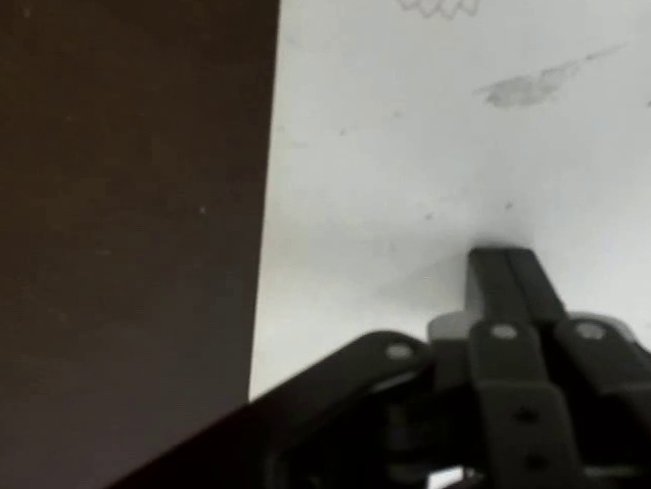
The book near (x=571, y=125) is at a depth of 15.5 cm.
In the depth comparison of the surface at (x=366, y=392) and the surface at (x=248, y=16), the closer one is the surface at (x=366, y=392).
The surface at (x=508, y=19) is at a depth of 14.5 cm.
